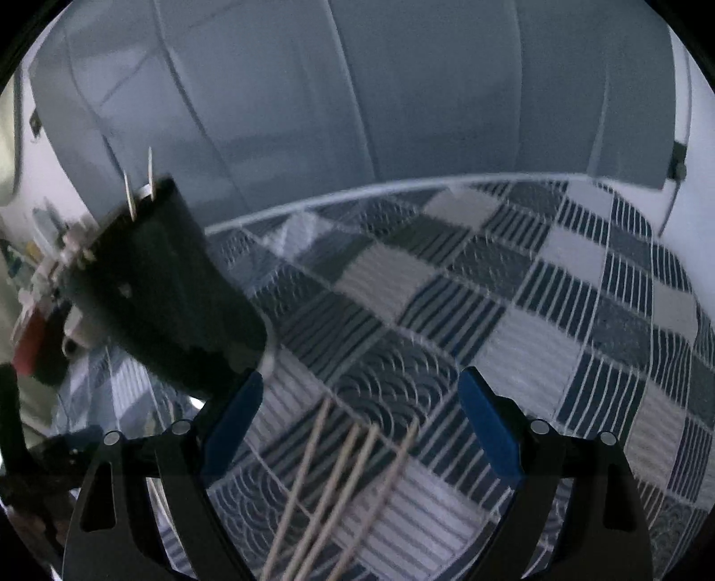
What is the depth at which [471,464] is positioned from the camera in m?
0.140

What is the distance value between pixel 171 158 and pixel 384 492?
47.4 centimetres

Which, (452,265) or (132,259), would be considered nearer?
(132,259)

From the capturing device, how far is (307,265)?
0.295 m

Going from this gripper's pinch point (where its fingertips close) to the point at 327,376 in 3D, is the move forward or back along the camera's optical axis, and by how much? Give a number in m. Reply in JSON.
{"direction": "forward", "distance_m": 0.077}

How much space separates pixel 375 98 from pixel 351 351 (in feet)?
0.912

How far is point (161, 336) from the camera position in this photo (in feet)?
0.442

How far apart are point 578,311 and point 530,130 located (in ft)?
0.817

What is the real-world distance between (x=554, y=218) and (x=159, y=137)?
0.547 m

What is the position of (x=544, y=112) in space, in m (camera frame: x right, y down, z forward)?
(0.247, -0.242, 0.233)

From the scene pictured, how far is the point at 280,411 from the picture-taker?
194 millimetres

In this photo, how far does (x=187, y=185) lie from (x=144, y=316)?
1.069 ft

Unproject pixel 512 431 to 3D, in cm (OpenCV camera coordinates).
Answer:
(4.8, 4.0, 6.7)

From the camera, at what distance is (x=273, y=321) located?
256mm

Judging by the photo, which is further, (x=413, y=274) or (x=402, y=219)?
(x=402, y=219)

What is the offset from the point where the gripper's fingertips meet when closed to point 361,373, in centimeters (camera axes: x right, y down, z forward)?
(0.3, 2.0, 7.2)

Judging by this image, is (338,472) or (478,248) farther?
(478,248)

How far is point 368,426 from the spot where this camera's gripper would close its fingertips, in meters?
0.068

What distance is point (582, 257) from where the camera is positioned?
217 millimetres

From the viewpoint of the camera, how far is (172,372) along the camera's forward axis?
0.155 m

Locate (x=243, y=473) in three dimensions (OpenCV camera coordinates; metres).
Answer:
(-0.085, 0.133, 0.164)

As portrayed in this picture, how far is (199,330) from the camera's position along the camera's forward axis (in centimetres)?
15.4

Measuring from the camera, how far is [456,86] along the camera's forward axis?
0.770 feet

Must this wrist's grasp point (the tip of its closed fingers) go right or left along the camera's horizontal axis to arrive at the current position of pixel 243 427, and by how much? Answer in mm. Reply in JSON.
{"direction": "left", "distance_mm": 42}

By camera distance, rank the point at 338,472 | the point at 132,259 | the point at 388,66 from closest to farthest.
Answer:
the point at 132,259
the point at 338,472
the point at 388,66

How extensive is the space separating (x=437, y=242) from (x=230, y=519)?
315mm

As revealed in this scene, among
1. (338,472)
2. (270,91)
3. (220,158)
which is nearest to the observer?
(338,472)
